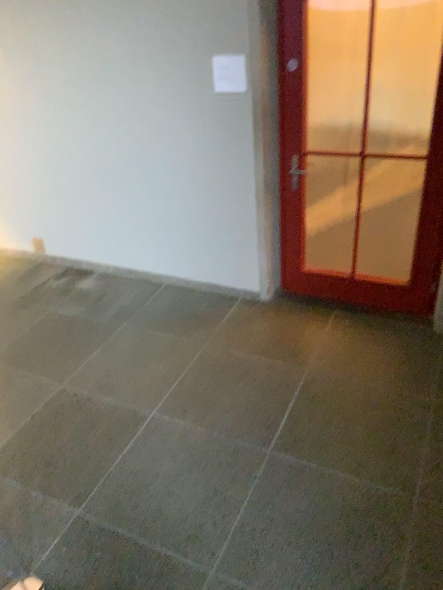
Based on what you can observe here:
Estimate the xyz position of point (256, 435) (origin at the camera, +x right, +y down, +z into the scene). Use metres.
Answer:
(0.19, 0.80, 2.66)

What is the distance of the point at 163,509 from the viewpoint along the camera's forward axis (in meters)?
2.32

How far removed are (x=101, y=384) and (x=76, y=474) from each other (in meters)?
0.67

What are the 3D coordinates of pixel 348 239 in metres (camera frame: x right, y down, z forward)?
(0.90, -0.35, 3.47)

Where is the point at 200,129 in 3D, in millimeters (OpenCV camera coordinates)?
(-133, -1073, 3305)

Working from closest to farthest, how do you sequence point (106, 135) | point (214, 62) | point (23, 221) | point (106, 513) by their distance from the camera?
point (106, 513)
point (214, 62)
point (106, 135)
point (23, 221)

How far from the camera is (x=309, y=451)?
2547mm

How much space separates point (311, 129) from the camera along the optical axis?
3.16 meters

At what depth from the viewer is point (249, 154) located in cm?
325

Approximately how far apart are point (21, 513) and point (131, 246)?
228 cm

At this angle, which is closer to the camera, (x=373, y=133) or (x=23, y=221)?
(x=373, y=133)

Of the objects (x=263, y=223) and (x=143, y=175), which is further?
(x=143, y=175)

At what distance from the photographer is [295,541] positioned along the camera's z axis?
213cm

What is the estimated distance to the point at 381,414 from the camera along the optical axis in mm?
2713

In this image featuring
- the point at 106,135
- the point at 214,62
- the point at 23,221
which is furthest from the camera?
the point at 23,221

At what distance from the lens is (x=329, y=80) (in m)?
2.98

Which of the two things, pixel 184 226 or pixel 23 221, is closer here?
pixel 184 226

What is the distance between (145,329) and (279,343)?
98cm

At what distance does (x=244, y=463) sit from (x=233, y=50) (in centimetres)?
236

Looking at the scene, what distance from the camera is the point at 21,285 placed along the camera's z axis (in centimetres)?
429

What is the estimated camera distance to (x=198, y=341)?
3402 mm

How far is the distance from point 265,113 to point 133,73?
96 centimetres

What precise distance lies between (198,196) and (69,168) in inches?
46.6
